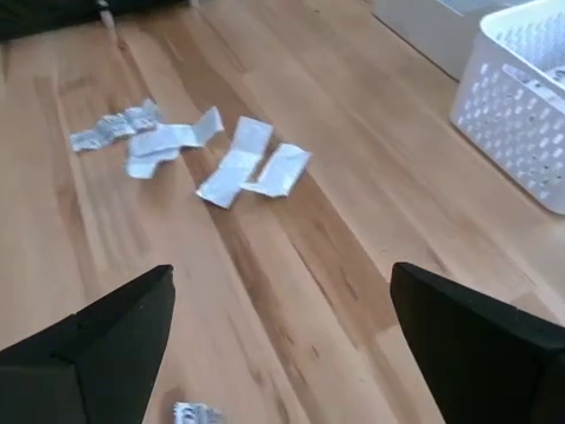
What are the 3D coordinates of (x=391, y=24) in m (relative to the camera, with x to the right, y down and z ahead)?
(0.122, -0.211, 0.439)

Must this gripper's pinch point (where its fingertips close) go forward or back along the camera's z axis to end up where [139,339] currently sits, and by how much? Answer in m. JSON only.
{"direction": "back", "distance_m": 0.031}

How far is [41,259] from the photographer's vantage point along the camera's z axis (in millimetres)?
256

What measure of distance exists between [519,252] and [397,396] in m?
0.139

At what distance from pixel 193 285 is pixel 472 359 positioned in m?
0.200

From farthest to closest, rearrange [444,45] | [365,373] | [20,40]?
[20,40] > [444,45] > [365,373]

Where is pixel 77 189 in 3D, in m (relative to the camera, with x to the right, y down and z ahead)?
(-0.164, -0.018, 0.293)

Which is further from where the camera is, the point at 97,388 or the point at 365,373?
the point at 365,373

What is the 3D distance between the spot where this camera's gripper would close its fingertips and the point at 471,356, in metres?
0.048

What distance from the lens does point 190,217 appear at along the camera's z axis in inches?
11.12

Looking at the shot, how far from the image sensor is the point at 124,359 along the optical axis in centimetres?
7.1

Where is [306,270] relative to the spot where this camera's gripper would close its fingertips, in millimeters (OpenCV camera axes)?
(14, 21, 152)

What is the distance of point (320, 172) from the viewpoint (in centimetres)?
31.4

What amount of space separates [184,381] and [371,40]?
1.279ft

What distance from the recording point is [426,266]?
10.53 inches

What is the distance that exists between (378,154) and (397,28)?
7.64 inches

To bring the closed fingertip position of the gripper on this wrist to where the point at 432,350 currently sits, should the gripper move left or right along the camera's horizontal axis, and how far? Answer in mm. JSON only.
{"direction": "right", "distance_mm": 32}

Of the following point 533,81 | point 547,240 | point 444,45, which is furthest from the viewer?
point 444,45

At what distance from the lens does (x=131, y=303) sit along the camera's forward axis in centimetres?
7.7

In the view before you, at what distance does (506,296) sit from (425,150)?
5.25 inches

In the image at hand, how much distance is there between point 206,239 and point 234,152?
84 millimetres

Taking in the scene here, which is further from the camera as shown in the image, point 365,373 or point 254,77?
point 254,77

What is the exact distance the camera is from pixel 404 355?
0.232m

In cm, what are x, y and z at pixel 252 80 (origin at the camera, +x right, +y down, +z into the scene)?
(-3.1, -13.1, 38.1)

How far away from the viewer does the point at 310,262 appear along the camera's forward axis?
0.265 metres

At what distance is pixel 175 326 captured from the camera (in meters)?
0.234
